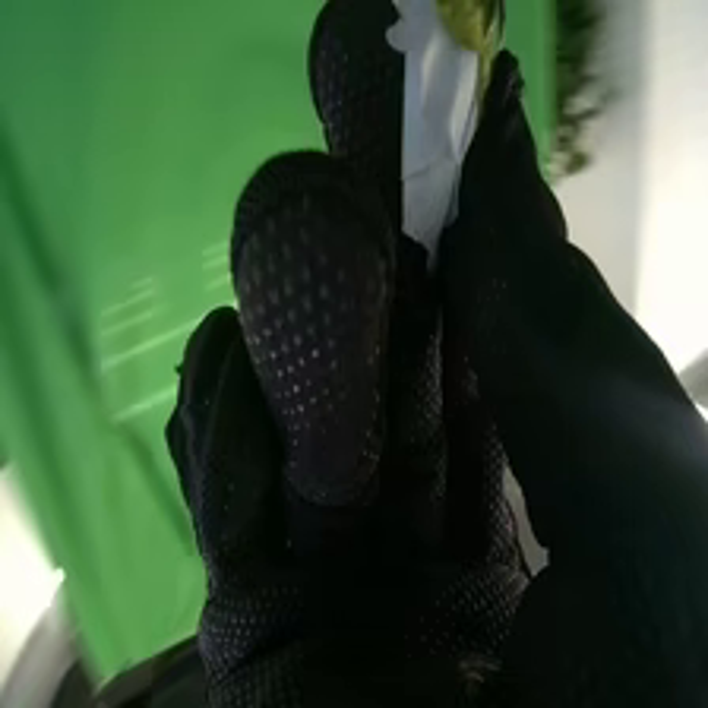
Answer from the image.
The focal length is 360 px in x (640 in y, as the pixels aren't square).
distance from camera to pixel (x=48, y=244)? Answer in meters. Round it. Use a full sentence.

Along the camera's viewing axis, pixel (x=48, y=244) is 1.04 meters out.

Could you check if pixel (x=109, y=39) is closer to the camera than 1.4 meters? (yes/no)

Yes

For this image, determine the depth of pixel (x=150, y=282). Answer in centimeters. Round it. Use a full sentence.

In camera coordinates, pixel (x=150, y=282) has a depth of 112 centimeters.

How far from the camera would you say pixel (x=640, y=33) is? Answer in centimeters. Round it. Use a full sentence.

Pixel (x=640, y=33) lies at roughly 228 centimeters from the camera.

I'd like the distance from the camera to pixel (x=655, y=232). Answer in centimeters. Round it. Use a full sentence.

In this image, the depth of pixel (x=655, y=232) is roughly 251 centimeters.

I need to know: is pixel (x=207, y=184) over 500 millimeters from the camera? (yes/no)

Yes

